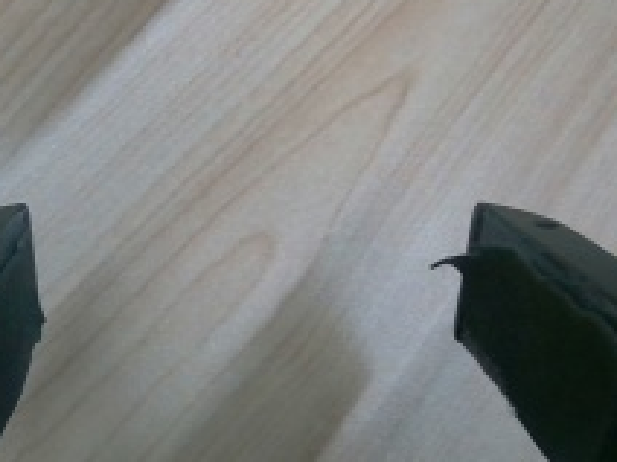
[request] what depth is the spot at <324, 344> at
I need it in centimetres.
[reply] Estimated at 12.2 centimetres.
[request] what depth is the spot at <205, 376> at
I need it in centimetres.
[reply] Estimated at 11.4 centimetres.
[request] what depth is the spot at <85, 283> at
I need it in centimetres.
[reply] Estimated at 11.1 centimetres.
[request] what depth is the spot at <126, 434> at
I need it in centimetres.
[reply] Estimated at 10.7 centimetres.
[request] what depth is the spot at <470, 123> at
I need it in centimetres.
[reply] Estimated at 14.5 centimetres.
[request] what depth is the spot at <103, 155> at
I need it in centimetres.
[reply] Estimated at 11.9 centimetres.
